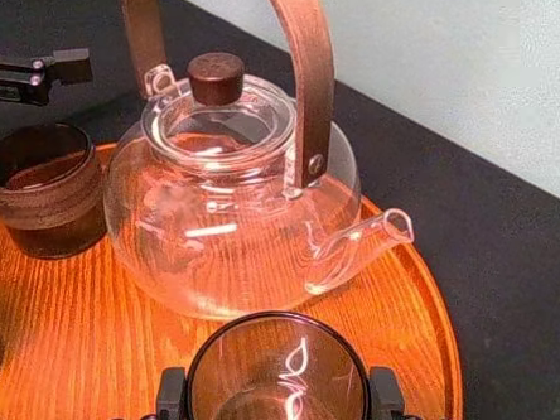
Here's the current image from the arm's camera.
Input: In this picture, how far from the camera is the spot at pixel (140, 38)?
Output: 26.3 cm.
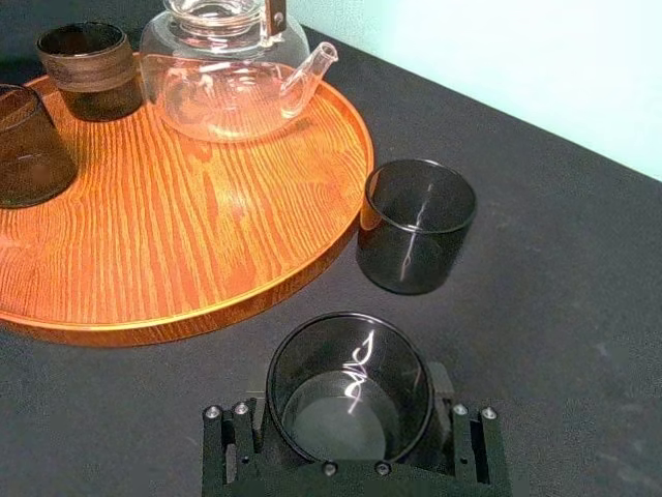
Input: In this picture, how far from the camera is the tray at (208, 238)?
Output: 27.7 cm.
